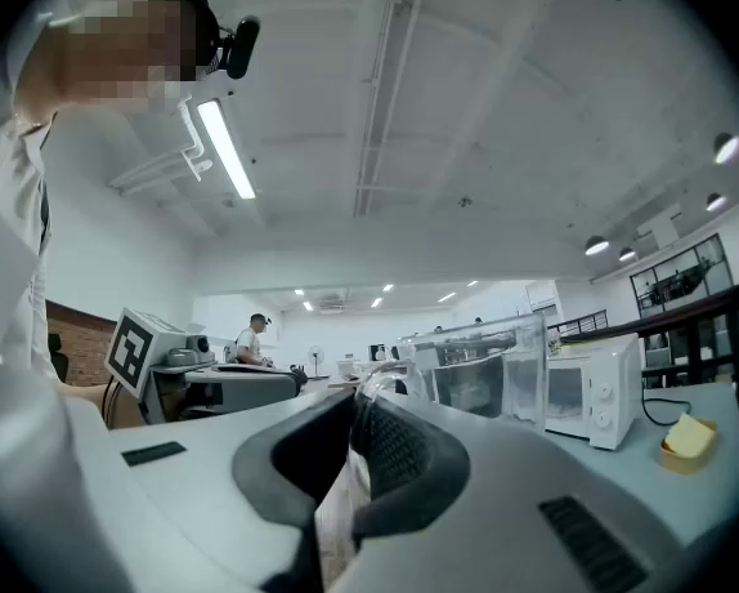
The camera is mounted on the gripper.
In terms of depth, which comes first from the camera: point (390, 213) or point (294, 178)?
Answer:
point (294, 178)
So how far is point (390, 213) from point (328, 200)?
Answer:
111 cm
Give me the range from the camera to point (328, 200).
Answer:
289 cm
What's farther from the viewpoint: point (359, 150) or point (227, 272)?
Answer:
point (227, 272)
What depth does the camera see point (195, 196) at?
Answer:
210 cm
